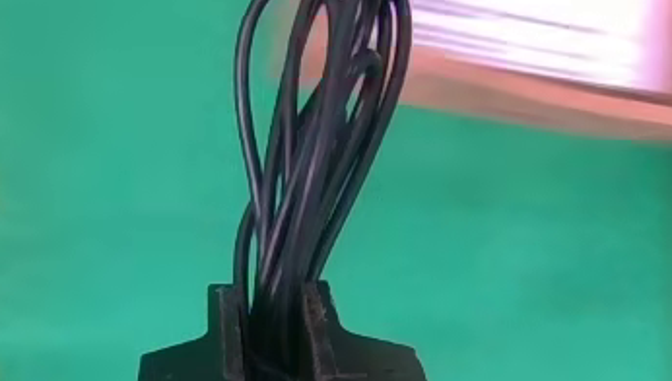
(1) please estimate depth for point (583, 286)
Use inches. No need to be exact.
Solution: 15 in or so.
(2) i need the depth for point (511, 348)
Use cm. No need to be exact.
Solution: About 37 cm from the camera.
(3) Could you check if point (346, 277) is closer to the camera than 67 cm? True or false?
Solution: true
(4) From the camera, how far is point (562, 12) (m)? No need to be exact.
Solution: Around 0.38 m.
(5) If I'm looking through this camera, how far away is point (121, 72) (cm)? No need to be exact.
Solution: About 29 cm.
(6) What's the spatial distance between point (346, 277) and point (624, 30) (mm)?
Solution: Approximately 163 mm.
